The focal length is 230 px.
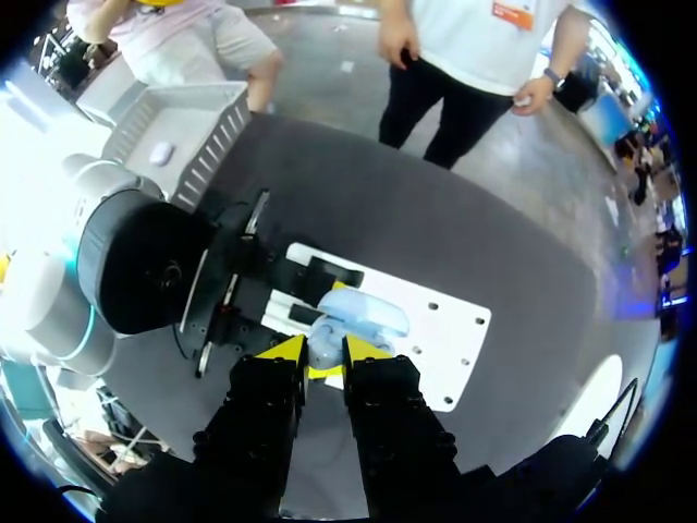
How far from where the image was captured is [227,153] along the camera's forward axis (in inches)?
12.65

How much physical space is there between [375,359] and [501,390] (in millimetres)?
338

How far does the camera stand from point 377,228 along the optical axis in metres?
0.294

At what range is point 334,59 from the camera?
1273mm

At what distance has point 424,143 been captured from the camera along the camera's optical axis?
1115 millimetres

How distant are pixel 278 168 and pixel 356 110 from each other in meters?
1.149

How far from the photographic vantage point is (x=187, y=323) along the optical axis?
0.113 metres

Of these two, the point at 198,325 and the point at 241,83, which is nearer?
the point at 198,325

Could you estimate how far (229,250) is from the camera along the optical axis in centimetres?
12.3

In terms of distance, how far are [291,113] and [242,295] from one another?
4.248ft

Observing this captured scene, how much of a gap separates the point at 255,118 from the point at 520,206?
1404 millimetres

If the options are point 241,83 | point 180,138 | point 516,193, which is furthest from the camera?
point 516,193

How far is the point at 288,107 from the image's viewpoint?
1.208 meters

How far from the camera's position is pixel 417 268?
0.931 ft

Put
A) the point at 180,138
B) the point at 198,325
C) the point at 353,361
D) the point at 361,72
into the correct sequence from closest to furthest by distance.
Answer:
the point at 353,361 < the point at 198,325 < the point at 180,138 < the point at 361,72

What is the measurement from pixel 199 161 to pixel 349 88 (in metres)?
1.360

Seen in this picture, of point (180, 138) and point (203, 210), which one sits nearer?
point (203, 210)

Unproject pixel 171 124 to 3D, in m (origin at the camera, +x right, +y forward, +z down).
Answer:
(-0.359, 0.352, -0.285)

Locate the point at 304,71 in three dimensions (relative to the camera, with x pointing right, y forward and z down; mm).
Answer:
(-219, 1258, -1307)

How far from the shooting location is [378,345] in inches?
4.53

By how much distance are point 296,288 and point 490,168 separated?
1.417 metres

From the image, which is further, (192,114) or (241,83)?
(192,114)

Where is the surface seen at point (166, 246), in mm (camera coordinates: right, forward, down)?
(-80, 88, -3)
